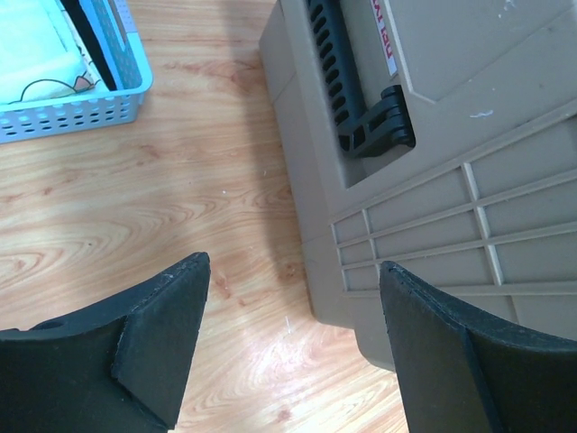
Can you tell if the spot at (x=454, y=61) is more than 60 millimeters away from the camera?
yes

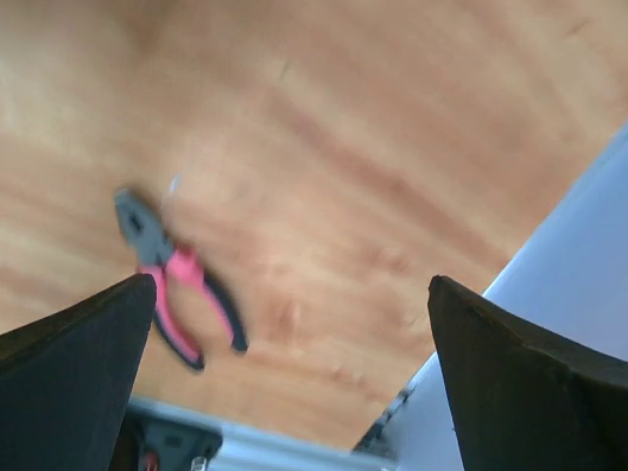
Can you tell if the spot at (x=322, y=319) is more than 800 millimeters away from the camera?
no

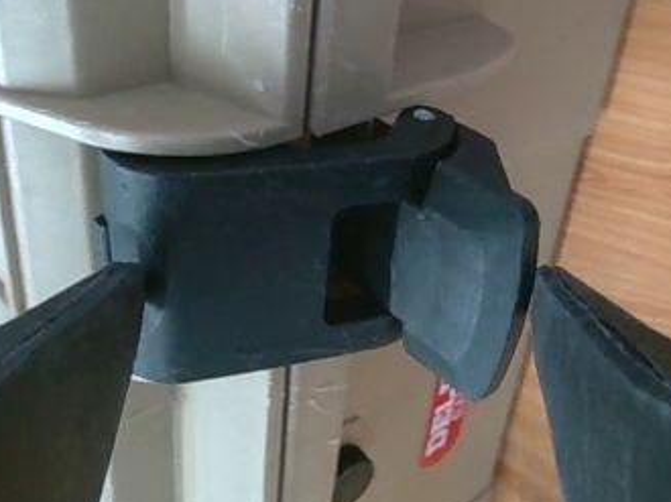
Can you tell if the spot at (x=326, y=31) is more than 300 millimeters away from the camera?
no

